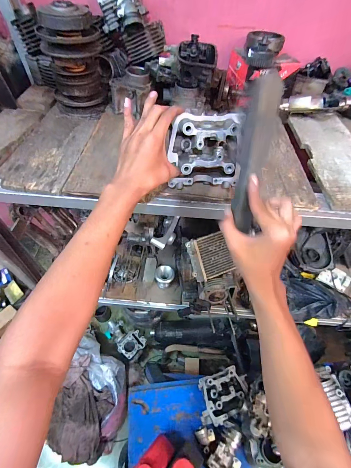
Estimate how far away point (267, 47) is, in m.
0.67
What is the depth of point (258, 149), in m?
0.32
